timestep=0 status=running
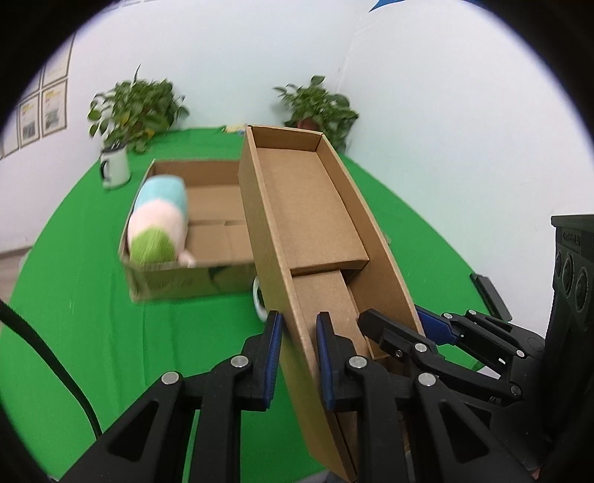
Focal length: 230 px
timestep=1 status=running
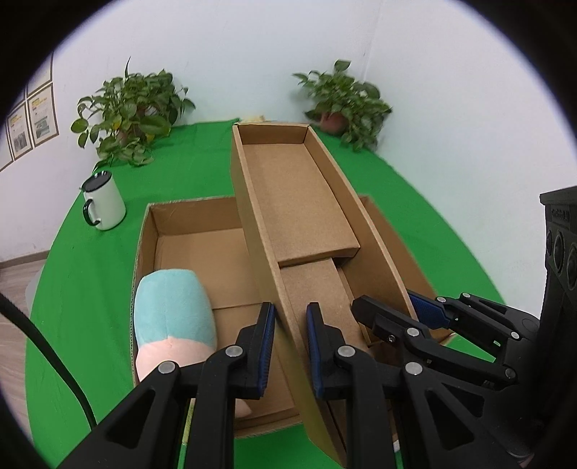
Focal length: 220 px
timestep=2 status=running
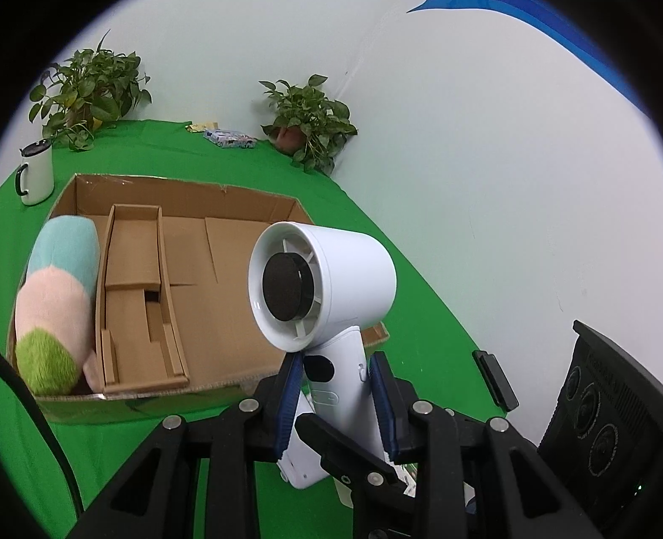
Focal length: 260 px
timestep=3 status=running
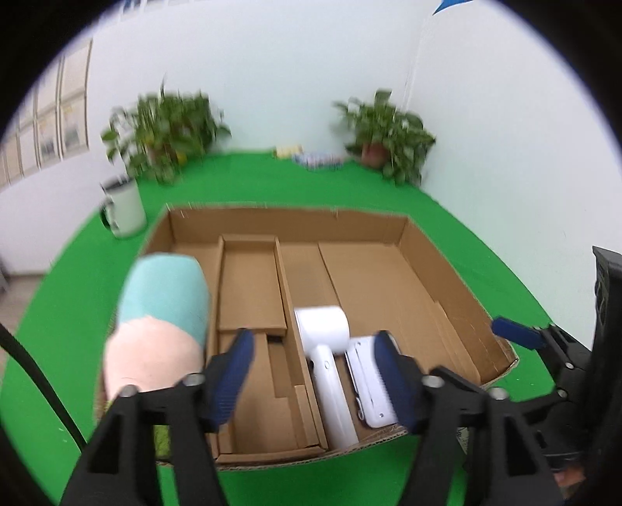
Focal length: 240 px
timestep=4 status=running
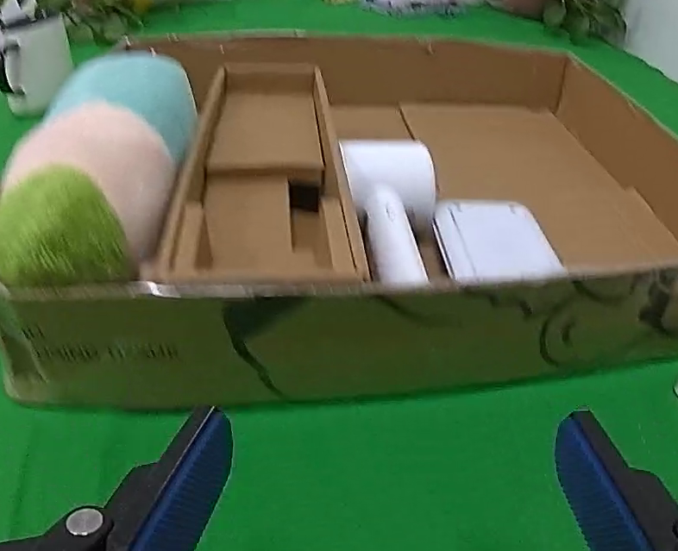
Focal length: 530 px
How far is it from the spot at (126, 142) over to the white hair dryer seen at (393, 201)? 15.0 cm
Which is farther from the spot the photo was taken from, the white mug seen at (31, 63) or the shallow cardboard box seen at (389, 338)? the white mug
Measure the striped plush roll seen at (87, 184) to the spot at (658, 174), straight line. 40.0 cm
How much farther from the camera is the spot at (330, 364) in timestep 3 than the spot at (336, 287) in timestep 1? 6.6 cm
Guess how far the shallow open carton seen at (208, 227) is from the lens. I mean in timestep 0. 42.3 cm
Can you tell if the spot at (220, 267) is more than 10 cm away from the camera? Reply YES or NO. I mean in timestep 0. YES
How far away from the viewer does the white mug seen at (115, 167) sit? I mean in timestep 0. 44.1 cm
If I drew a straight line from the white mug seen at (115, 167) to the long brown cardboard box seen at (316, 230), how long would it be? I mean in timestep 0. 63.6 cm
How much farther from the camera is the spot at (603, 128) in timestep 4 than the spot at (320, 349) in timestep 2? 32.5 cm
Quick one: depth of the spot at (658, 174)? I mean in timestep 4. 36.2 cm
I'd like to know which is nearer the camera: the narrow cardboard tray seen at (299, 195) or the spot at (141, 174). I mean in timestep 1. the narrow cardboard tray seen at (299, 195)
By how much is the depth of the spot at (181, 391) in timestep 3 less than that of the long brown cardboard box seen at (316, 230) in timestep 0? 10.6 cm
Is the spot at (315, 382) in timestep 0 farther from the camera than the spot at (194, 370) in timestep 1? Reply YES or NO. YES
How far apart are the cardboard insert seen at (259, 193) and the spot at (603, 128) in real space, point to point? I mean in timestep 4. 33.2 cm
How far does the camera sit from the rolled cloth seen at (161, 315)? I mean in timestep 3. 15.7 cm
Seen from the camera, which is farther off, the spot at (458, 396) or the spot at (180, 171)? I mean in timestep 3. the spot at (180, 171)
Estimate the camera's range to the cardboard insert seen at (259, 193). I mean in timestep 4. 30.6 cm
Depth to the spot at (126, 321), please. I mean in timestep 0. 24.0 cm
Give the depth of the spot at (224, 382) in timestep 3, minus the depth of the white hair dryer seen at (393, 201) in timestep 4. -22.0 cm
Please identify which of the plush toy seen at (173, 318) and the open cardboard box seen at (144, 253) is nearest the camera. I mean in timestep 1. the plush toy
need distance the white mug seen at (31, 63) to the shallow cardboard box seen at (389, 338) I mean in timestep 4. 53.9 cm
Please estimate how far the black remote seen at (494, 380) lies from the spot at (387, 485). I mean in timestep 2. 57.8 cm
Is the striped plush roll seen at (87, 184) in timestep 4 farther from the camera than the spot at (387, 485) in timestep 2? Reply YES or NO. YES
